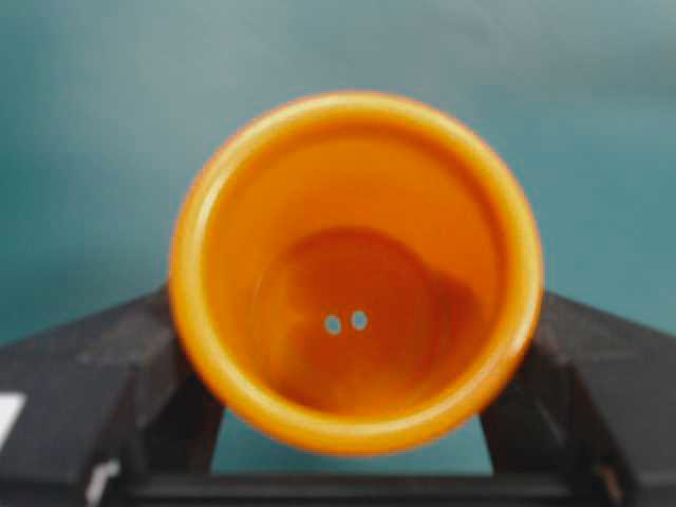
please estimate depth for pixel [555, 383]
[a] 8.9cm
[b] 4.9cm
a
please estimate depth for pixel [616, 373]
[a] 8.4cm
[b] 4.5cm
a
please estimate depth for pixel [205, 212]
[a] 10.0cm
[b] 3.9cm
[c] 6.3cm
a
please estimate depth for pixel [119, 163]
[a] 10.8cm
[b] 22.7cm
b
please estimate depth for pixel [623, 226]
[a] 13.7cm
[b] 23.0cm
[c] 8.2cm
b
